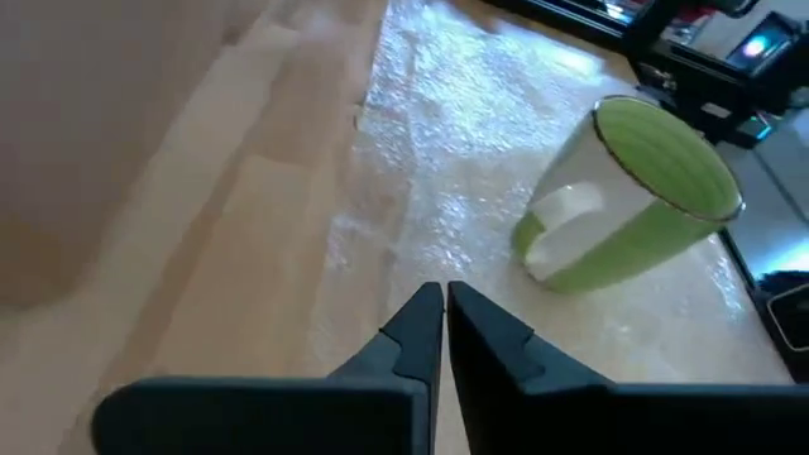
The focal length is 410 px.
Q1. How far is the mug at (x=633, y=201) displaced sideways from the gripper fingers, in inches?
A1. right by 3.7 in

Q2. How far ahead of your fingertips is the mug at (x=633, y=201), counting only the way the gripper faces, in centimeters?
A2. ~8.4 cm

